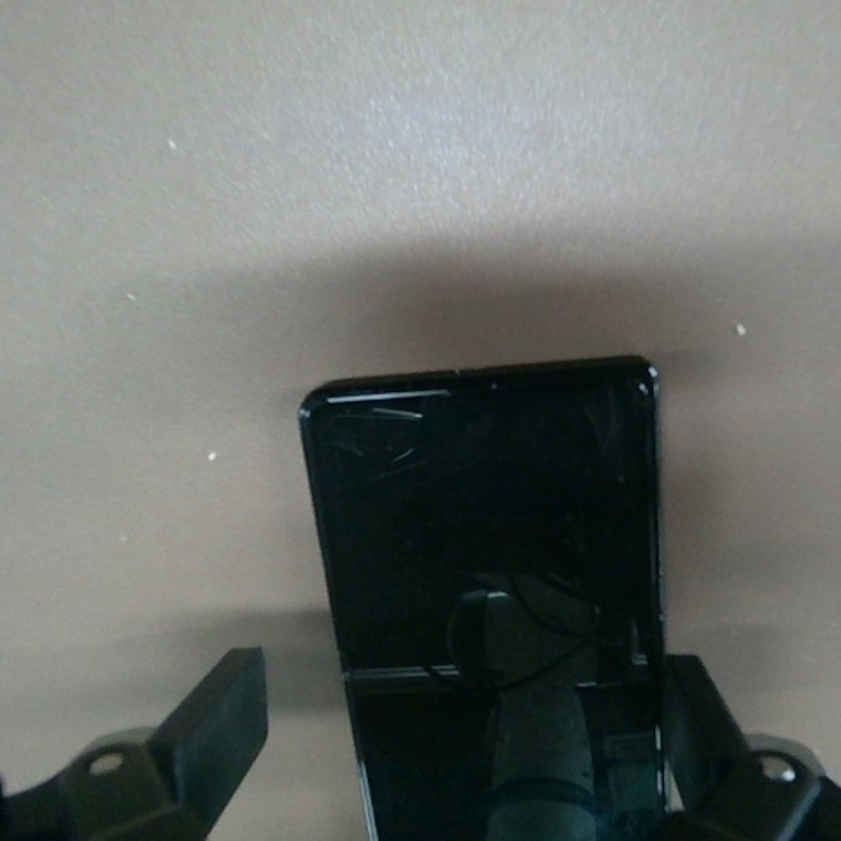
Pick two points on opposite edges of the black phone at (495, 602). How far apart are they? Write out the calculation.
Actual size: about 6.7 cm
Opposite edges: (331, 607), (661, 598)
Size in the image = sqrt((661 - 331)^2 + (607 - 598)^2) = 330 px
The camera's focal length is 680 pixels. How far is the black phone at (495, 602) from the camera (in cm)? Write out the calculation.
Depth = focal length * actual size / size in the image = 680 * 6.7 / 330 = 13.8 cm
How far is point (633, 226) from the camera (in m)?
0.131
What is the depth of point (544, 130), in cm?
12.6
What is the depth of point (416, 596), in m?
0.136
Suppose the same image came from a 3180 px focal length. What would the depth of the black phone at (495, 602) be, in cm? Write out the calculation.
Depth = focal length * actual size / size in the image = 3180 * 6.7 / 330 = 64.6 cm
